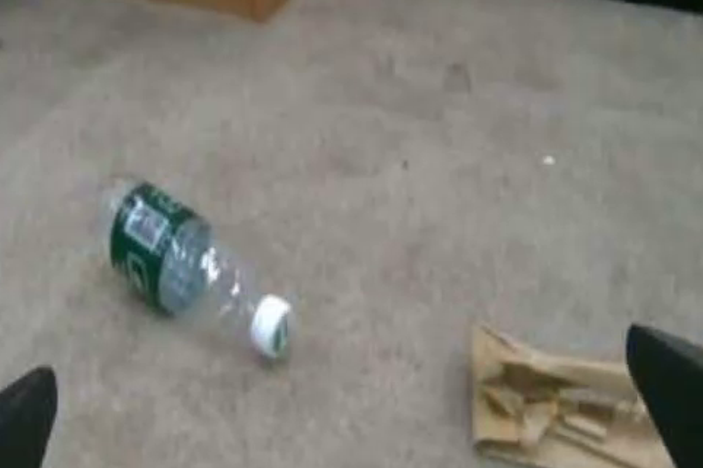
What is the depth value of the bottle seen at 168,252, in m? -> 0.528 metres
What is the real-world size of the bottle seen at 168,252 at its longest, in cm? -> 16.9 centimetres
